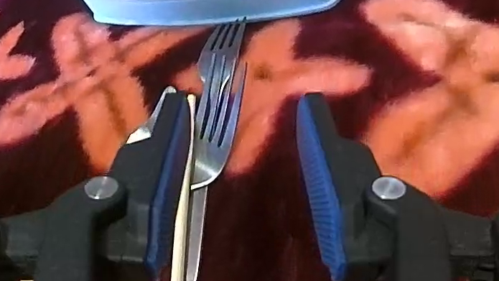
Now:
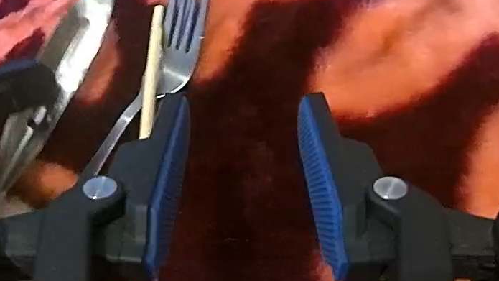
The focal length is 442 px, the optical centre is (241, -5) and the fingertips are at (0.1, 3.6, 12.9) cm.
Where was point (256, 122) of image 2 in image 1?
[284, 216]
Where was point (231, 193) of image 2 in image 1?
[261, 280]
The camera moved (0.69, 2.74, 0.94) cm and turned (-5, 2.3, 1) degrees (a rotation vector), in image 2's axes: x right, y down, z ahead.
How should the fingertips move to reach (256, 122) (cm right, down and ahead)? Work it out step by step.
Match in image 1: (284, 216)
Lens distortion: too large to triangulate
Depth ≈ 15.8 cm
Right of the camera ≈ 0.6 cm
Down from the camera ≈ 4.7 cm
From the fingertips = (right, down, depth) − fingertips = (0.6, 4.7, 15.8) − (0.1, 3.6, 12.9) = (0.5, 1.1, 2.9) cm
Would the fingertips close on that exact spot? no
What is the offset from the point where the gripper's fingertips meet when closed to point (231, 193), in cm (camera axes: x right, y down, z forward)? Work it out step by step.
Match in image 1: (261, 280)
Lens distortion: too large to triangulate
Depth ≈ 14.1 cm
Right of the camera ≈ -0.3 cm
Down from the camera ≈ 6.8 cm
From the fingertips = (right, down, depth) − fingertips = (-0.3, 6.8, 14.1) − (0.1, 3.6, 12.9) = (-0.4, 3.2, 1.2) cm
Would the fingertips close on that exact spot? no
